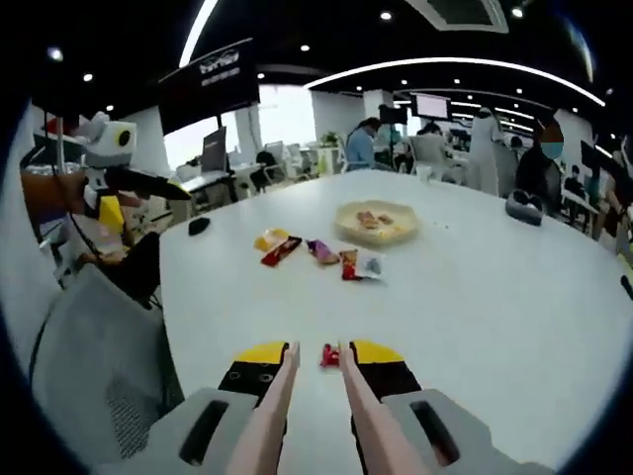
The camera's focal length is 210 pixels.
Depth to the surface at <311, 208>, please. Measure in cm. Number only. 64.2
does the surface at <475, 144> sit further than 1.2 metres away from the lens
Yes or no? yes
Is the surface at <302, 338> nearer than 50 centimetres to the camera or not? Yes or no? yes
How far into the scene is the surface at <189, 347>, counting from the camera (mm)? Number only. 217
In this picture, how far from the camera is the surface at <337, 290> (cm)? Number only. 30.9
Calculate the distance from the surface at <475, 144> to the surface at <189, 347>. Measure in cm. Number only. 252.4
